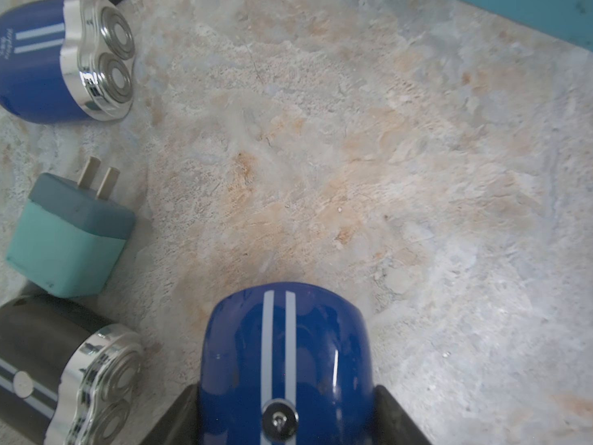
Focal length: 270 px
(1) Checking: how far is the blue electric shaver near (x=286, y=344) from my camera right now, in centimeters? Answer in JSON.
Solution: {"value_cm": 7.2}
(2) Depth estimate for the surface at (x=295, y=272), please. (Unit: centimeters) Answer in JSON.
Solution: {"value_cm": 12.7}
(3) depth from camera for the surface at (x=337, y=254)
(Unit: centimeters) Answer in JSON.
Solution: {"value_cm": 12.6}
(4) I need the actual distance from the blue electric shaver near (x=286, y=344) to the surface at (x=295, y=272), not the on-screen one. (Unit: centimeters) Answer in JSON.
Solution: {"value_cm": 5.5}
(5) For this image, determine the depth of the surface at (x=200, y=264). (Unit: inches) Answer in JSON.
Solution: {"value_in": 5.2}
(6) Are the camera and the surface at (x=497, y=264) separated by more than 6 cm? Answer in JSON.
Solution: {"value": true}
